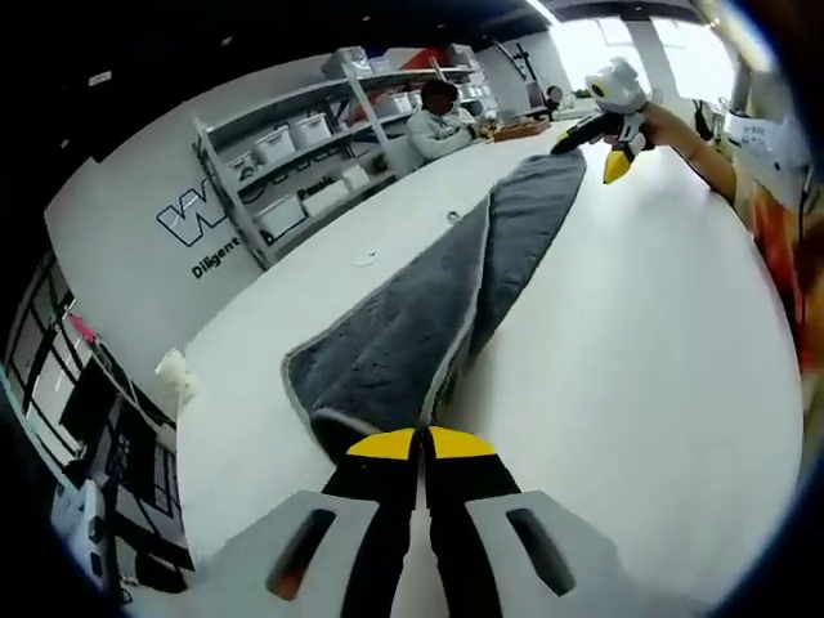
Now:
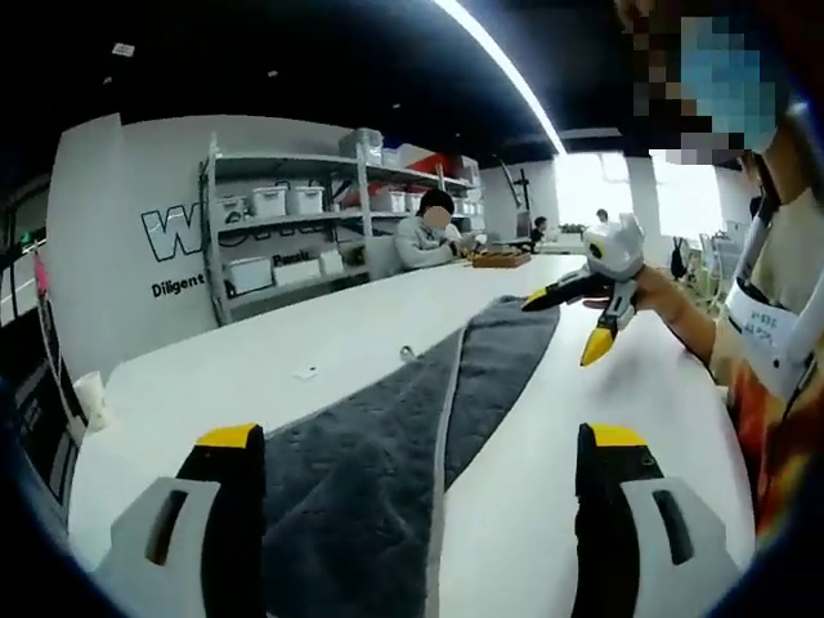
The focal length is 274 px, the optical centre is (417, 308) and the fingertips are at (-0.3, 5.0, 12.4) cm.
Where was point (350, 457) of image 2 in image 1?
[419, 296]
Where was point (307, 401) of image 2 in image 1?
[374, 278]
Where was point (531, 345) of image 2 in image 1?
[563, 188]
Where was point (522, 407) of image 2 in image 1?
[566, 233]
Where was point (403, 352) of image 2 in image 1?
[450, 217]
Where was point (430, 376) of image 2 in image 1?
[480, 225]
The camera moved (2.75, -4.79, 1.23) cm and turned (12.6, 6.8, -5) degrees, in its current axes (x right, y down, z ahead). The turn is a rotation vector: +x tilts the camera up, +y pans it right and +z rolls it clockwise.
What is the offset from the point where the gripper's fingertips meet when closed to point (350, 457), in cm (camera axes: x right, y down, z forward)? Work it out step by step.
In image 1: (419, 296)
Lens distortion: too large to triangulate
Depth by eye ≈ 20.9 cm
Right of the camera ≈ -5.8 cm
Down from the camera ≈ 13.1 cm
Offset = (right, down, depth) − fingertips = (-5.8, 13.1, 20.9) − (-0.3, 5.0, 12.4) = (-5.5, 8.1, 8.5) cm
Between the fingers? no
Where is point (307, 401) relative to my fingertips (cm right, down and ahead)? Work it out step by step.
In image 1: (374, 278)
Lens distortion: too large to triangulate
Depth by eye ≈ 30.6 cm
Right of the camera ≈ -13.7 cm
Down from the camera ≈ 11.5 cm
Offset = (right, down, depth) − fingertips = (-13.7, 11.5, 30.6) − (-0.3, 5.0, 12.4) = (-13.4, 6.5, 18.2) cm
Between the fingers? no
